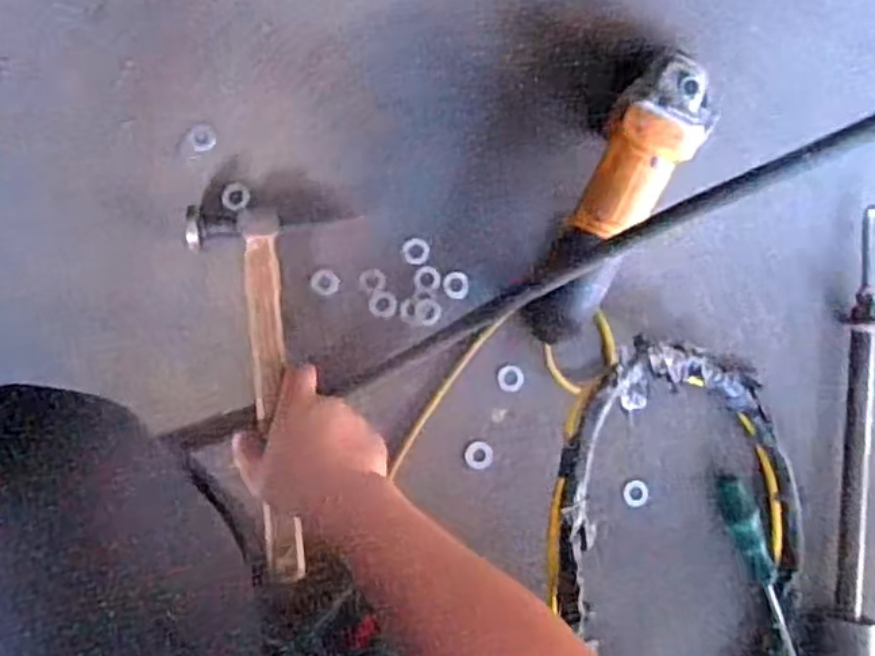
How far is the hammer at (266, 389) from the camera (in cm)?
63.6
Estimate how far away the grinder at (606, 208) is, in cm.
67.5
